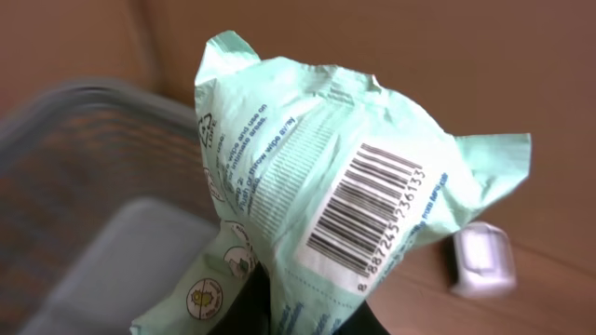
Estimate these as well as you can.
Planning a pinch grasp: is the small white box narrower than the 6cm finger gap?
(a) Yes
(b) No
-> (b)
How far is the small white box from where the picture was taken?
(a) 35.1cm
(b) 56.3cm
-> (b)
Is the pale green packet nearer to the camera than the grey basket, or the other way round?
(a) the grey basket
(b) the pale green packet
-> (b)
